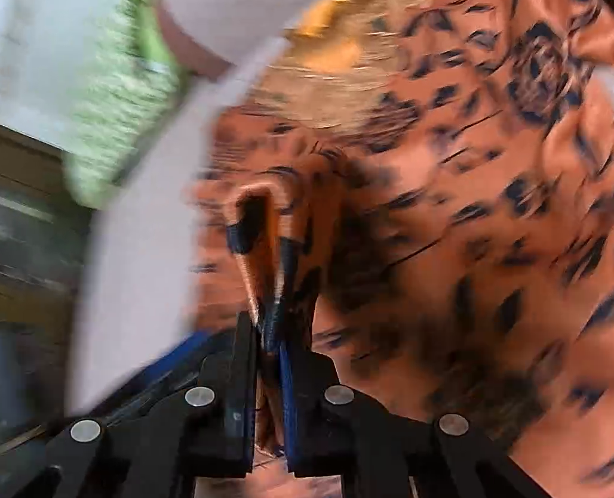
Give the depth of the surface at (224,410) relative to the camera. 7.8 centimetres.
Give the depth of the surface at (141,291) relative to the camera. 56.8 centimetres.
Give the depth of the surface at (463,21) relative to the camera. 22.5 centimetres.
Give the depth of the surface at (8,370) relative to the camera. 14.3 centimetres.
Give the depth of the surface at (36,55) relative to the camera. 84.6 centimetres.
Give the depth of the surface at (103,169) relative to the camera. 79.8 centimetres.
